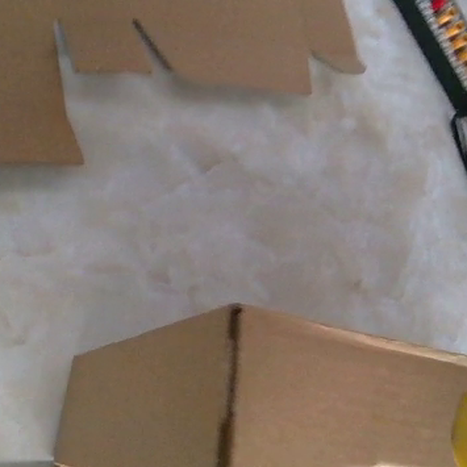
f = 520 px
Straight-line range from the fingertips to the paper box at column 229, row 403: 43 millimetres.
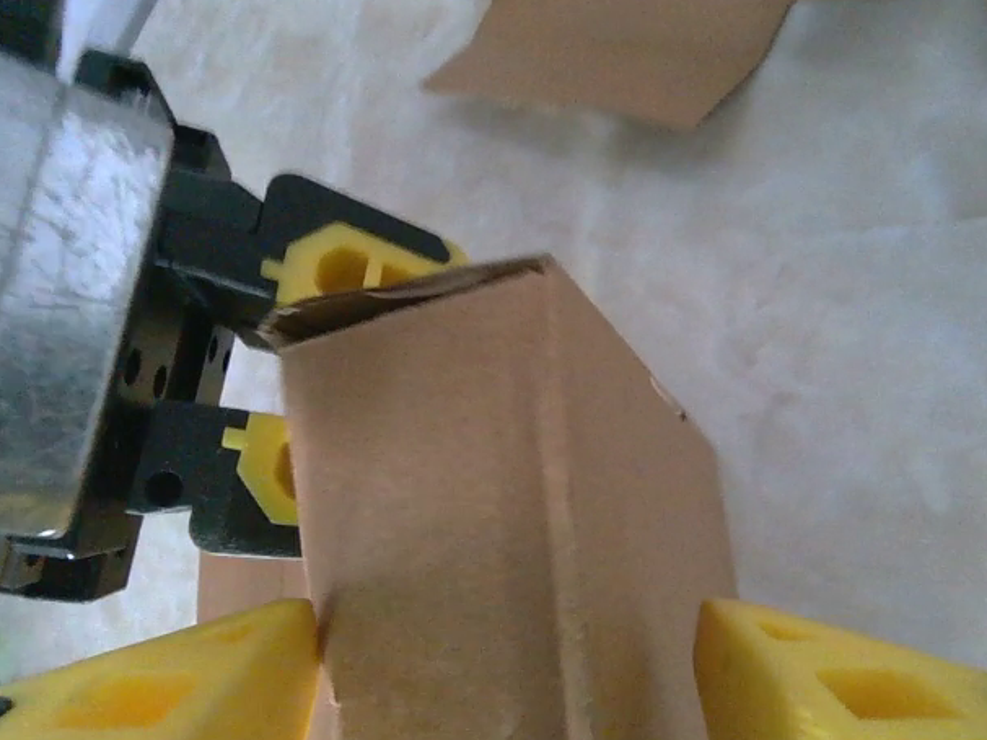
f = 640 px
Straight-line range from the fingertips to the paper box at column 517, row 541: 22 millimetres.
